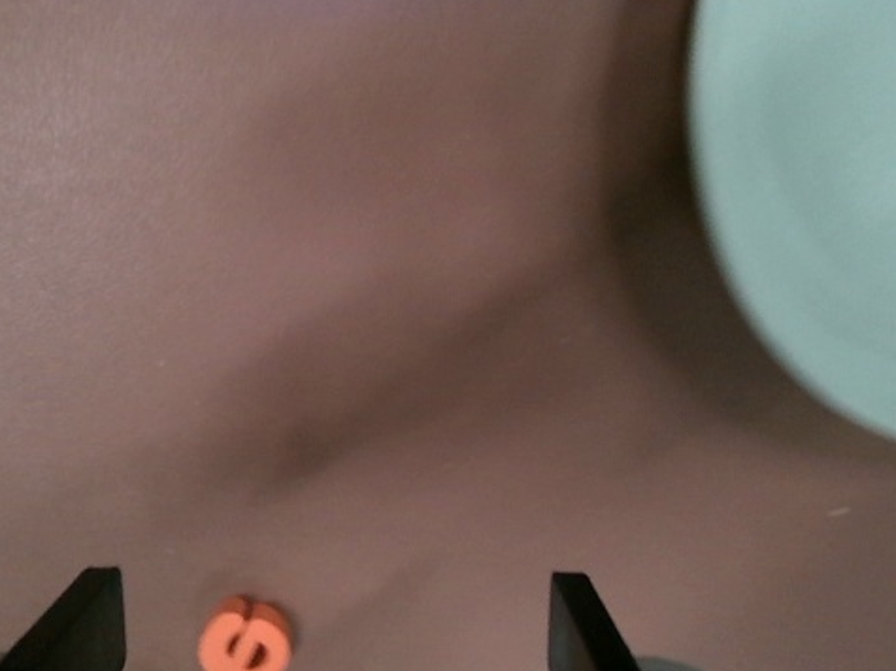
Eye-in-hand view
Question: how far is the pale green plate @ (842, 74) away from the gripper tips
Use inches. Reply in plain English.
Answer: 6.8 in from the fingertips.

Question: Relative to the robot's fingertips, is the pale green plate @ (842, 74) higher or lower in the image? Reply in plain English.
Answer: In the image, the pale green plate @ (842, 74) appears higher than the robot's fingertips.

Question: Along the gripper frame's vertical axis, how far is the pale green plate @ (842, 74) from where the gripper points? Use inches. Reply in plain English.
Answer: It's 4.7 in up.

